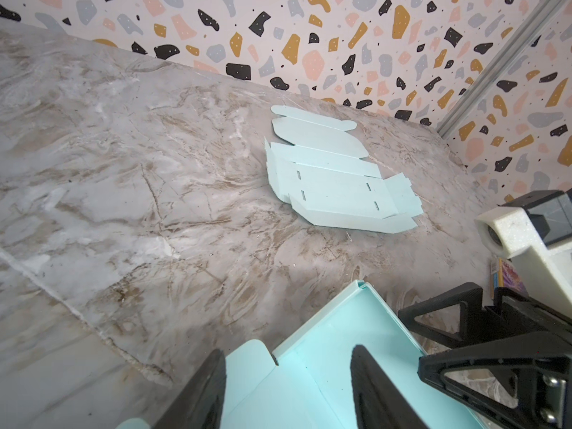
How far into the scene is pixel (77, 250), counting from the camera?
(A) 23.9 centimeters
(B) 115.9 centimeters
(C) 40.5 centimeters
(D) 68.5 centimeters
A
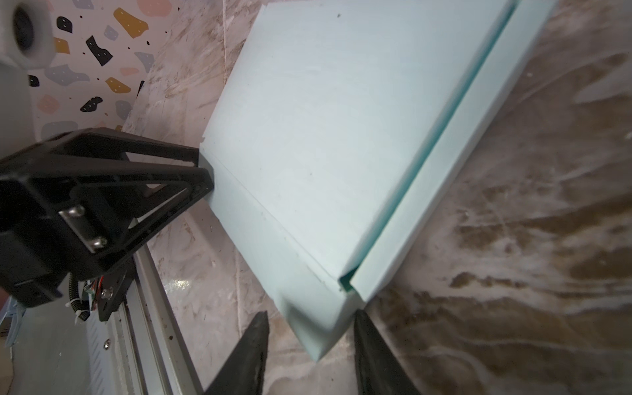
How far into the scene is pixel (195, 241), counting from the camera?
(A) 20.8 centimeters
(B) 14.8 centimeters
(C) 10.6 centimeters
A
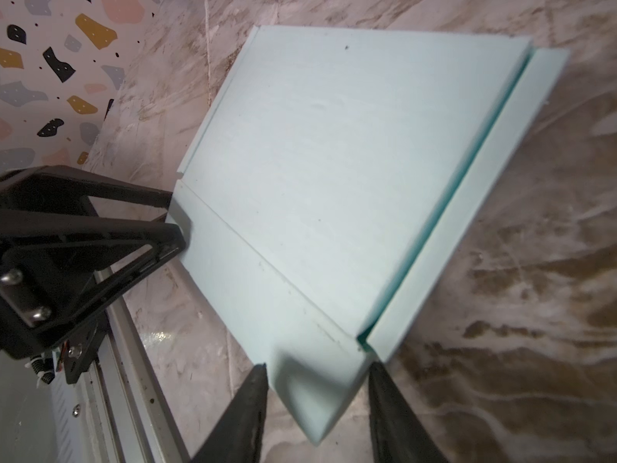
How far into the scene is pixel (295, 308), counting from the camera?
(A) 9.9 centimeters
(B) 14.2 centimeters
A
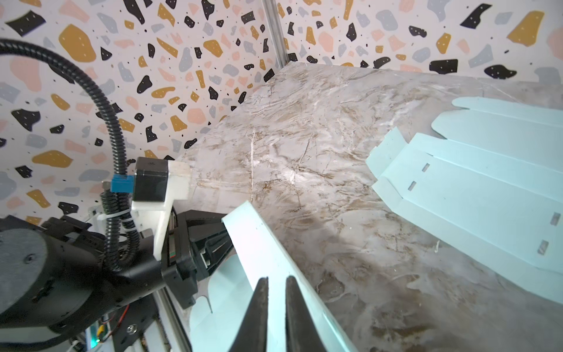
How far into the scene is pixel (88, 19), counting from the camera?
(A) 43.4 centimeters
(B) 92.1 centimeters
A
